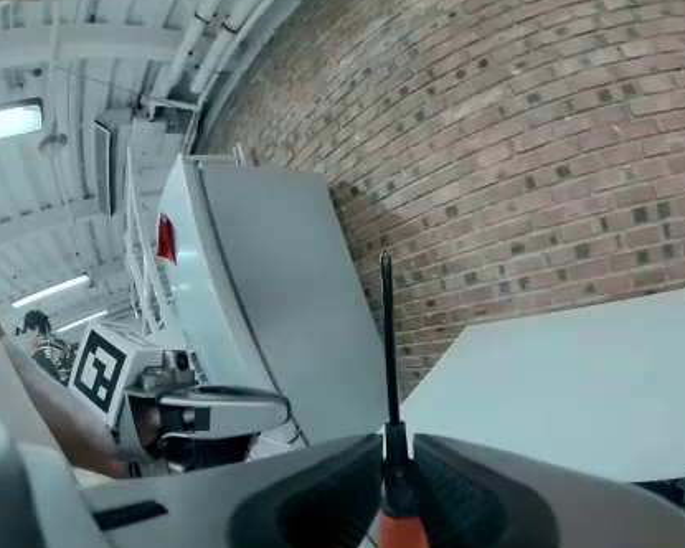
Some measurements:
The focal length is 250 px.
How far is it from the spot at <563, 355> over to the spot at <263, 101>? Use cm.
It comes to 184.5 cm.
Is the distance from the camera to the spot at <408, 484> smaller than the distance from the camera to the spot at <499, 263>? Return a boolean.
true
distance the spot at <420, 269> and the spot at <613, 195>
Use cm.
Best guess: 68.8 cm.
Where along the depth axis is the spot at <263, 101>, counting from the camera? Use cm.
138.6 cm, roughly.
